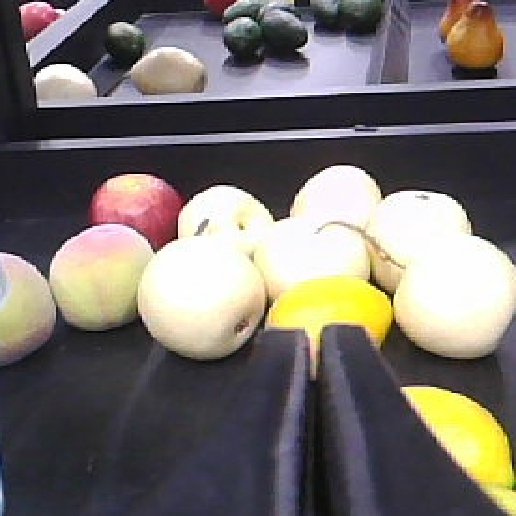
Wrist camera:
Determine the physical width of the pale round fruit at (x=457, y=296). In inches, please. 2.9
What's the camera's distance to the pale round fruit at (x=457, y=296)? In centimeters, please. 57.9
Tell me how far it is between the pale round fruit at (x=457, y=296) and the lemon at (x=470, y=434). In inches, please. 5.3
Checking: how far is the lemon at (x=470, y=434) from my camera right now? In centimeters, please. 45.4
